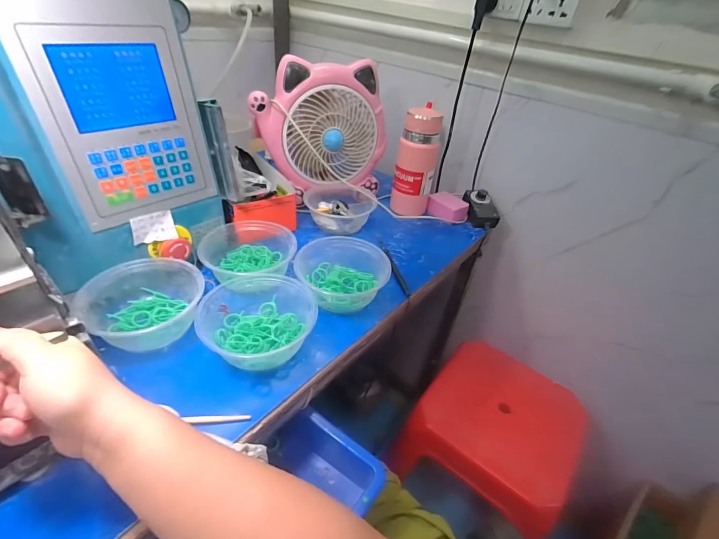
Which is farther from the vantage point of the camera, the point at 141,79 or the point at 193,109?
the point at 193,109

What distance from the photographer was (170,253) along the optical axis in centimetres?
48.5

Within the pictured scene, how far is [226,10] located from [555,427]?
114.8cm

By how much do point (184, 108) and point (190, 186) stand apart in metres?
0.099

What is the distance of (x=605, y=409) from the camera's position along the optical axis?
938mm

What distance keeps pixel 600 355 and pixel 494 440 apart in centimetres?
37.5

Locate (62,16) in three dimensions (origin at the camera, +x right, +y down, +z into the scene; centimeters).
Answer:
(-28.9, -24.6, 34.4)

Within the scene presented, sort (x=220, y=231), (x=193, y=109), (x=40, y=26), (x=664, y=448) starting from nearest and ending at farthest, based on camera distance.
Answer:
(x=40, y=26)
(x=193, y=109)
(x=220, y=231)
(x=664, y=448)

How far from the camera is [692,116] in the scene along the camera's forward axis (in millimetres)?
540

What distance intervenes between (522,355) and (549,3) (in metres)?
0.747

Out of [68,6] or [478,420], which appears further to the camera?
[478,420]

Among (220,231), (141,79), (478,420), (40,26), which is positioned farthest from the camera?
(478,420)

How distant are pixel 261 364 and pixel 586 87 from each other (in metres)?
0.727

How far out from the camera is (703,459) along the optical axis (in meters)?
0.719

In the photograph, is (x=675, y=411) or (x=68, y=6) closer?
(x=68, y=6)

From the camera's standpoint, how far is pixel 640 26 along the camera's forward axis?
54.9 cm

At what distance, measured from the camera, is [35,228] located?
1.239 feet

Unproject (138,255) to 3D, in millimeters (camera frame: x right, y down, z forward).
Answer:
(-293, -18, 471)

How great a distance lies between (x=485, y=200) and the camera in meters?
0.748

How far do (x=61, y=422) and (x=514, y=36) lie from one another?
0.774m

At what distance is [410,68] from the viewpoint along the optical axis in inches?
31.38

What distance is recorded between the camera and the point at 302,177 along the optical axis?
0.701 m

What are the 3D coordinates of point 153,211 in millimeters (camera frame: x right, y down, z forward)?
(-269, -76, 463)
